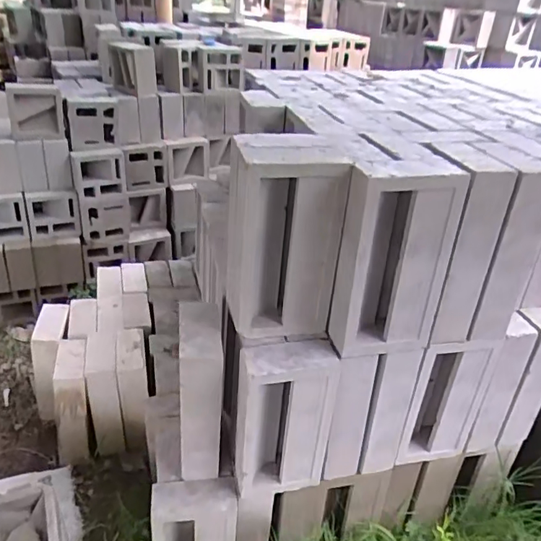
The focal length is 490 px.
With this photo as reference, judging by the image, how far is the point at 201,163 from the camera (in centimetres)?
230.0

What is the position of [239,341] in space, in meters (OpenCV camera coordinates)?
(-0.071, 0.160, 1.116)

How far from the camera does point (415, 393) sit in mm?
1187

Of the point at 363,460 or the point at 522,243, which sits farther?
the point at 363,460

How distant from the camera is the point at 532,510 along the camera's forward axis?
1.416 meters

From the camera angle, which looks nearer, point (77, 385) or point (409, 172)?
point (409, 172)

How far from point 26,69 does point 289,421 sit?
2349 millimetres

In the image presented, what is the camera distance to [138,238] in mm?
2167

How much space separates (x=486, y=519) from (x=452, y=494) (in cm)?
13.8

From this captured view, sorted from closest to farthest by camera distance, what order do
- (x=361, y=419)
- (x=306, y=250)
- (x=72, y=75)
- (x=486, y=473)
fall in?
(x=306, y=250)
(x=361, y=419)
(x=486, y=473)
(x=72, y=75)

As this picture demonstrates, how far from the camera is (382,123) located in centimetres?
122.6

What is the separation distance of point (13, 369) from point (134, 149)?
0.990 metres

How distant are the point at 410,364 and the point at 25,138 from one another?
1.544 metres

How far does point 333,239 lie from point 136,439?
1063 mm

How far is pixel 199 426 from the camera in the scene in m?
1.162

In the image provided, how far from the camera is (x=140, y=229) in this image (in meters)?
2.186

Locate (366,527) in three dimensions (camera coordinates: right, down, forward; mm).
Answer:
(265, 708, 1356)

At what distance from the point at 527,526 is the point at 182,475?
38.07 inches

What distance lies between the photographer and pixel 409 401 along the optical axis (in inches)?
46.75

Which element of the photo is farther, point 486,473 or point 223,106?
point 223,106

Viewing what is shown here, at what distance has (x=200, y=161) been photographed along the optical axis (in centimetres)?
229.8

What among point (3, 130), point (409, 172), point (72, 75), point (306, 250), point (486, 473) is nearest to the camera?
point (409, 172)

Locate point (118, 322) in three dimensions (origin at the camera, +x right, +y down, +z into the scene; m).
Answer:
(-0.514, 0.177, 1.668)
